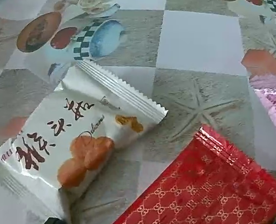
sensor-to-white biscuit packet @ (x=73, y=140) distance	116 mm
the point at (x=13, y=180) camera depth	112 mm
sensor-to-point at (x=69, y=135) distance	118 mm
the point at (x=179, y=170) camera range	110 mm
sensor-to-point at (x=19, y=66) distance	179 mm
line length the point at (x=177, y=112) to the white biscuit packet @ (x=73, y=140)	60 mm
